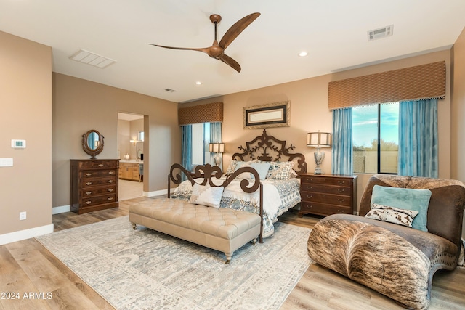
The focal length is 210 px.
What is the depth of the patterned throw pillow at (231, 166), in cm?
542.2
